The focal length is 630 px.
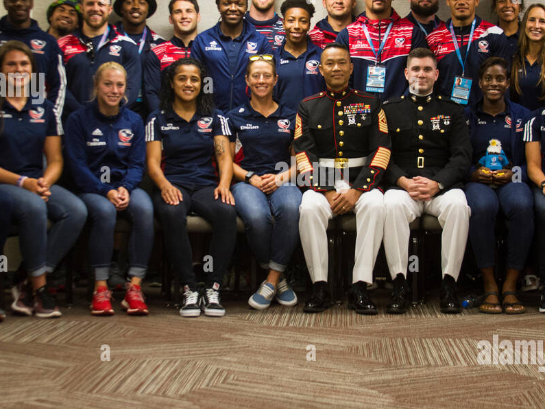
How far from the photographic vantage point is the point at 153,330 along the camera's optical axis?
2.87m

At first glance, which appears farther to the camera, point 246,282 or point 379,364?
point 246,282

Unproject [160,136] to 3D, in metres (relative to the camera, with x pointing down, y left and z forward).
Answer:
(-0.38, 0.62, 3.56)

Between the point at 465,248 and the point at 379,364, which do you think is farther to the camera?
the point at 465,248

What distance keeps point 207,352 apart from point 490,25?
2.78 metres

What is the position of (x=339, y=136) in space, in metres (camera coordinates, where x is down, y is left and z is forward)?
(-0.38, -0.37, 3.46)

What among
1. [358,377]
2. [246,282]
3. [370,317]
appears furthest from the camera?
[246,282]

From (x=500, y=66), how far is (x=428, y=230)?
104 centimetres

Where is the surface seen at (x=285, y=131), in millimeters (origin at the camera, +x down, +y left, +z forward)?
(-415, -76, 3584)

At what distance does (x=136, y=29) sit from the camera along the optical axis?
4278 mm

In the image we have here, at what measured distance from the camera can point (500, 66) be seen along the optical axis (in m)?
3.50

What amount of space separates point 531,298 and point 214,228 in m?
1.85

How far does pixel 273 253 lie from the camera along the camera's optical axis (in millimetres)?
3351

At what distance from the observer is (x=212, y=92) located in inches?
144

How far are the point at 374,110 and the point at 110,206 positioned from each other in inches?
59.3

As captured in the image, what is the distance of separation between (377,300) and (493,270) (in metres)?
0.66

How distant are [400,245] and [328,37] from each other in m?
1.55

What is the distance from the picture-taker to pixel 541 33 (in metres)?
3.79

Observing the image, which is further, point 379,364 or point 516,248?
point 516,248

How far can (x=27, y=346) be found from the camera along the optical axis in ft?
8.56

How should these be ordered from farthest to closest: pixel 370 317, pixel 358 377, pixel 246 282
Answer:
1. pixel 246 282
2. pixel 370 317
3. pixel 358 377

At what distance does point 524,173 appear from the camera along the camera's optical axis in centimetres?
347

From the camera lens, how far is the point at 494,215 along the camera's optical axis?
3226 mm
